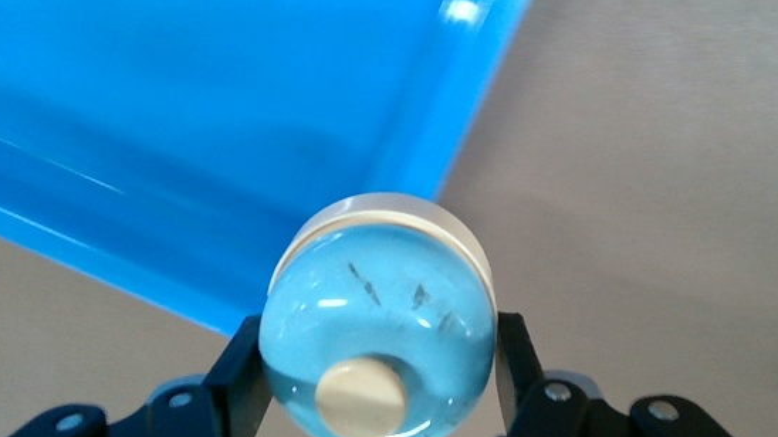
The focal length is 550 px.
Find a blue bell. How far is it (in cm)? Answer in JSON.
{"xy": [376, 344], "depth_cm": 11.9}
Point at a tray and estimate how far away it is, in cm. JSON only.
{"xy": [219, 77], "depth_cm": 23.4}
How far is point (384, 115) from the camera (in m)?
0.23
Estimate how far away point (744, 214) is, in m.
0.23
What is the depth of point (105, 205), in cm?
24.4
